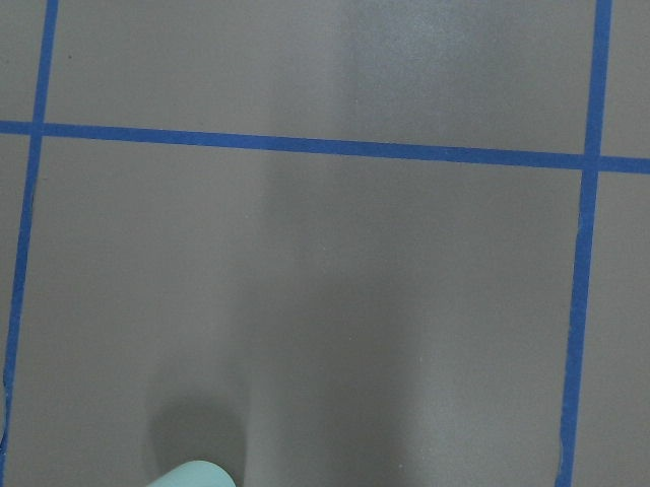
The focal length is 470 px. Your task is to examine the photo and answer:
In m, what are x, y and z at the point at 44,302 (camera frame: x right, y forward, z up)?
(-0.214, 0.357, -0.047)

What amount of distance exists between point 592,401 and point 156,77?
37.7cm

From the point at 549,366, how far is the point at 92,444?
1.081 ft

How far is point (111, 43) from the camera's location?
13.99 inches

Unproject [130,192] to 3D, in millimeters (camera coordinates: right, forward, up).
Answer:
(-145, 350, 37)

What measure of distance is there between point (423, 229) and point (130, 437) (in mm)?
260

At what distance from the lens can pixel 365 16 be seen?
329 millimetres

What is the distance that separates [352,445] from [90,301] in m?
0.219

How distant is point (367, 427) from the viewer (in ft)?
1.049

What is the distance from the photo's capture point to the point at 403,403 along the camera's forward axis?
0.317 m

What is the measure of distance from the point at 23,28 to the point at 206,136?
177mm

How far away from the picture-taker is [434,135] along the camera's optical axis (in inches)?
12.58

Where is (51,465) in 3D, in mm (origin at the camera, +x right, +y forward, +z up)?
(-207, 351, -169)

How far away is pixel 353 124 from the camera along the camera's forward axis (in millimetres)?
328

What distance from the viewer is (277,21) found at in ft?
1.107

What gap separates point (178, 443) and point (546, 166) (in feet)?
1.052

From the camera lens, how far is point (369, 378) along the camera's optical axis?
0.321m

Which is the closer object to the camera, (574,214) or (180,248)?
(574,214)

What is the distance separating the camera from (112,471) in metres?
0.344

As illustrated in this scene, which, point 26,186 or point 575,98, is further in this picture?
point 26,186

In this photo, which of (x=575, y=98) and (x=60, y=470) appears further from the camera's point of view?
(x=60, y=470)
